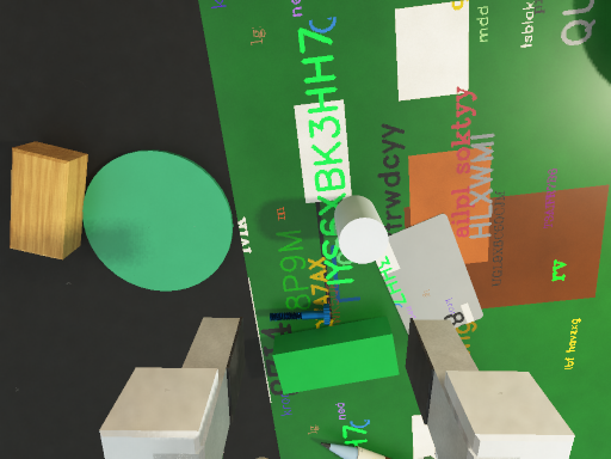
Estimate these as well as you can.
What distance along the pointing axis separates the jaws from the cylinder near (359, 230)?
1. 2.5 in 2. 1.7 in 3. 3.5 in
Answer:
3
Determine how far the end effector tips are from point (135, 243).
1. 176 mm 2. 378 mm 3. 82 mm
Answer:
1
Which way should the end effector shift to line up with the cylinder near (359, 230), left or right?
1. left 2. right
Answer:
2
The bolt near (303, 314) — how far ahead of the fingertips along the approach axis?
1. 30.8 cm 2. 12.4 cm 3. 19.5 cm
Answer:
2
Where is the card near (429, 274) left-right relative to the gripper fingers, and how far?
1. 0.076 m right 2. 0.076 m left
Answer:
1
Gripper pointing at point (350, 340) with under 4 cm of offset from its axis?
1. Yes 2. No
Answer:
2
